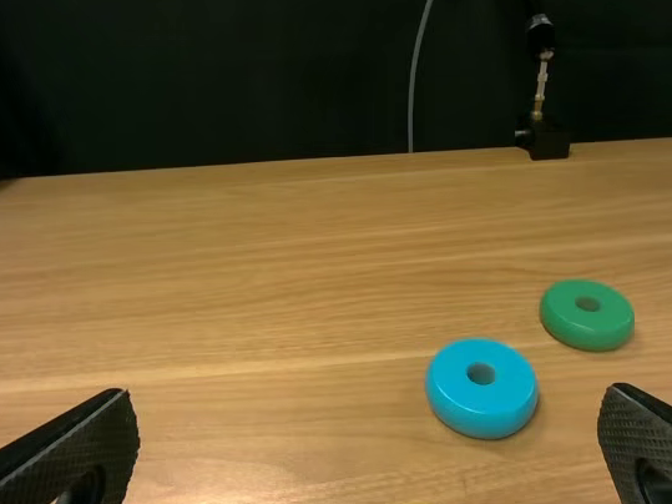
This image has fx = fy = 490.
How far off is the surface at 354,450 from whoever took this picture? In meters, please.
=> Approx. 0.257 meters.
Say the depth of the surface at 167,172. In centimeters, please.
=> Approx. 59.7 centimeters.
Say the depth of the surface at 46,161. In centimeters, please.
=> Approx. 69.8 centimeters.
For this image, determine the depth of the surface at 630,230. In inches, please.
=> Approx. 16.6 inches.
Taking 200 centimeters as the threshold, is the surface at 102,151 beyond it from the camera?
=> No.
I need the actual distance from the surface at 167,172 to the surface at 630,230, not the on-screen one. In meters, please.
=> Approx. 0.505 meters.
